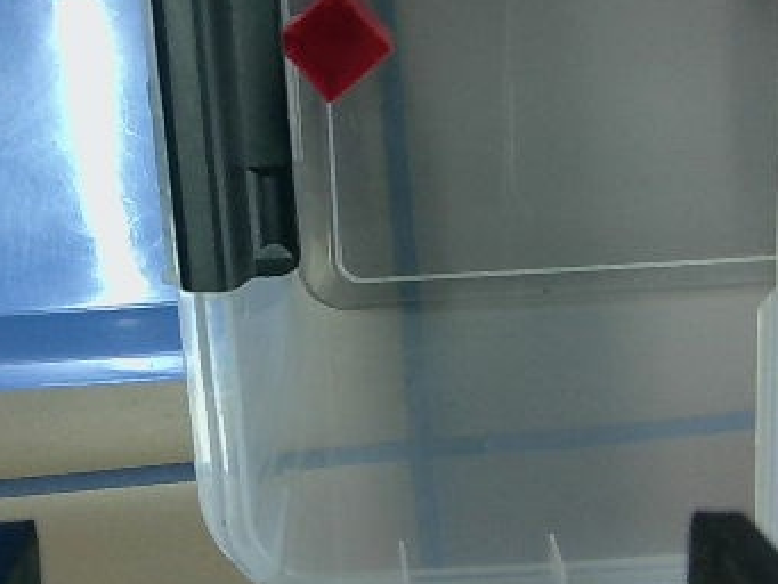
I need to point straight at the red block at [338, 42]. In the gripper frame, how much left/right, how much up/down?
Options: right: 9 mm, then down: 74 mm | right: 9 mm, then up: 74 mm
right: 9 mm, then up: 74 mm
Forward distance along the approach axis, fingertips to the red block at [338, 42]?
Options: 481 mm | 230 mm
230 mm
